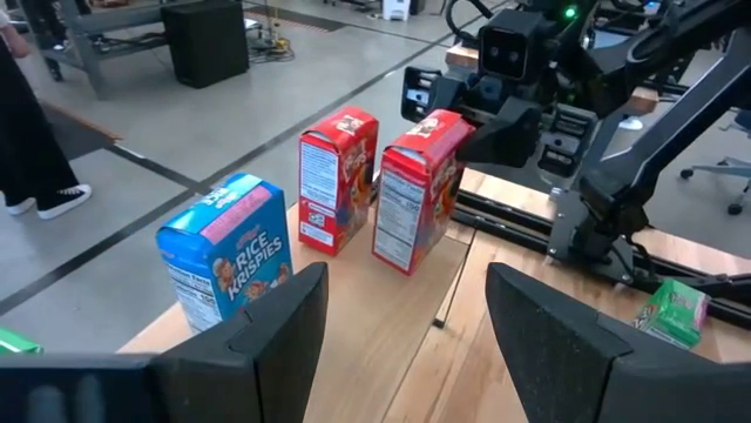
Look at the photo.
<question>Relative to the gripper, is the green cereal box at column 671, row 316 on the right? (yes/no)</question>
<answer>yes</answer>
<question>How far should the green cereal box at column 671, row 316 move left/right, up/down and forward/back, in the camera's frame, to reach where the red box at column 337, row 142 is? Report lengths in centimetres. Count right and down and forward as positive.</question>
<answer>(-33.6, -16.3, -8.4)</answer>
